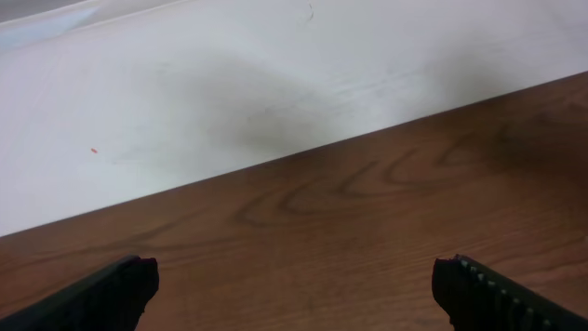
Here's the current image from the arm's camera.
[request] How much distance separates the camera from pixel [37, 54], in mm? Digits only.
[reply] 329
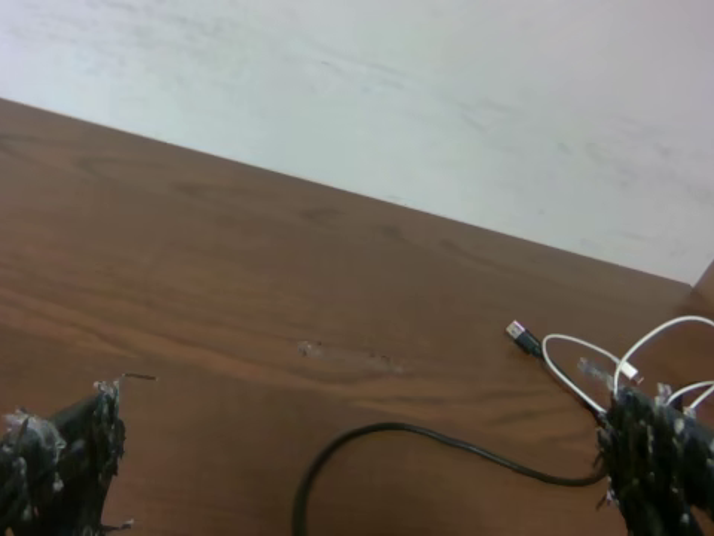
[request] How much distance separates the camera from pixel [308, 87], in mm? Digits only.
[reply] 555
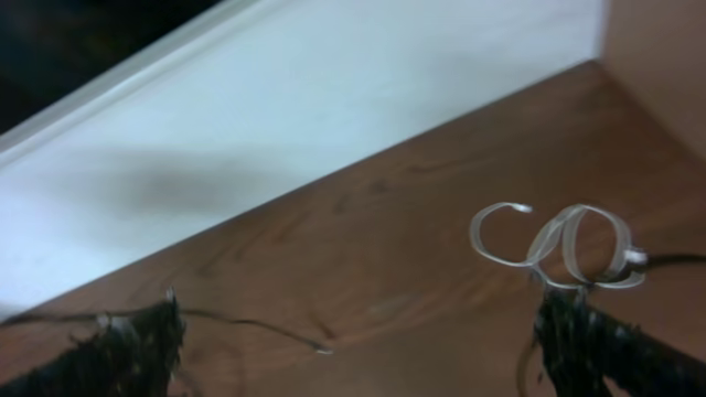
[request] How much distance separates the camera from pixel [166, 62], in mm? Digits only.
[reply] 513
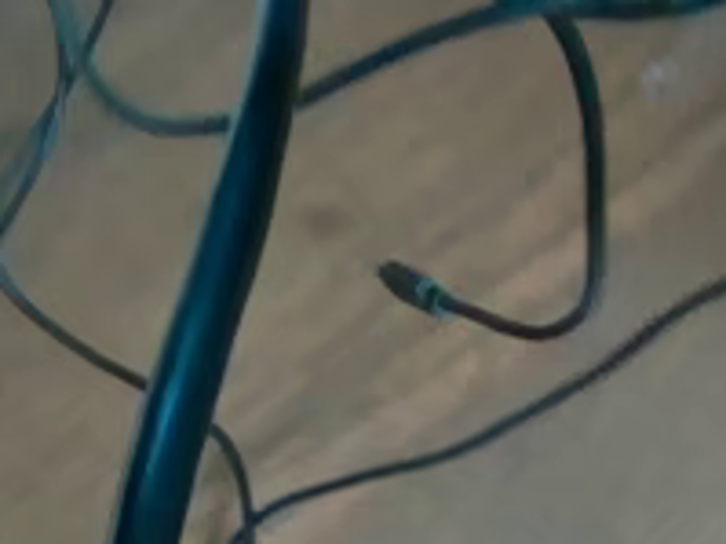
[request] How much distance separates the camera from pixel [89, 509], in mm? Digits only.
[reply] 482
